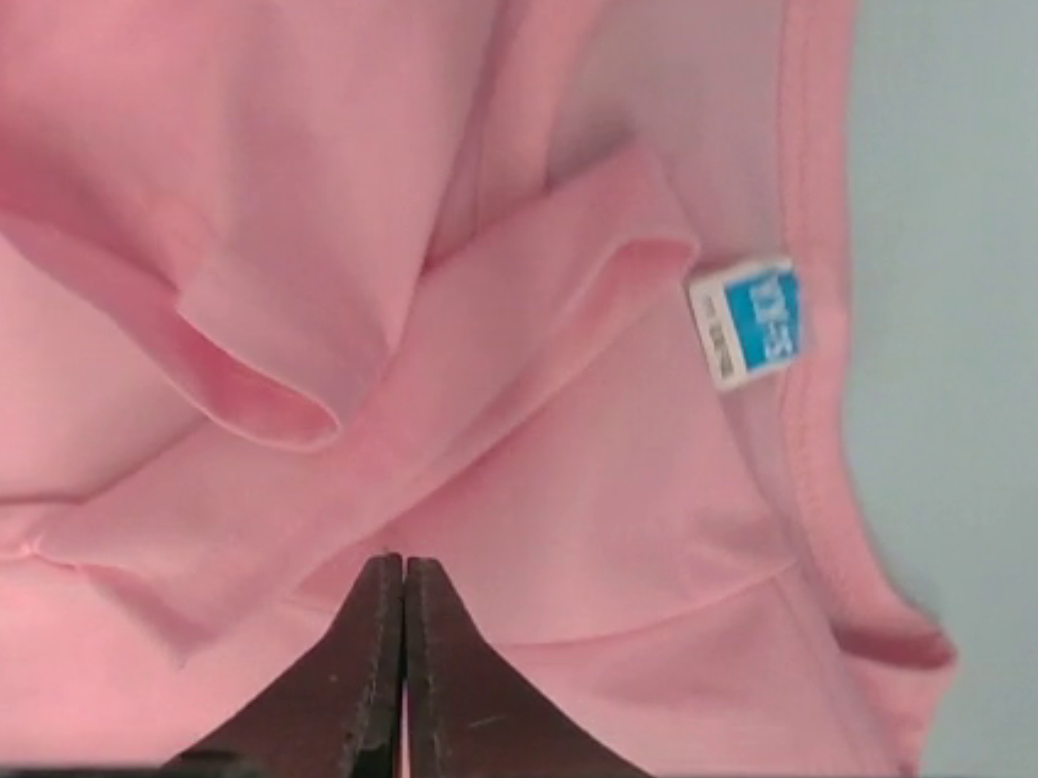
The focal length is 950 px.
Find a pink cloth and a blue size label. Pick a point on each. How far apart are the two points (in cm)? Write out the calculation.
Pink cloth: at (99, 379), depth: about 23.4 cm
Blue size label: at (749, 322), depth: about 20.4 cm
Gap across the image: about 15.1 cm
Depth gap = 23.4 - 20.4 = 3.0 cm
Straight-line distance = sqrt(gap across the image^2 + depth gap^2) = sqrt(15.1^2 + 3.0^2) = 15.4 cm
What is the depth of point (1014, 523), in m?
0.218
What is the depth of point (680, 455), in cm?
21.7
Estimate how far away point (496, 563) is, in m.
0.232
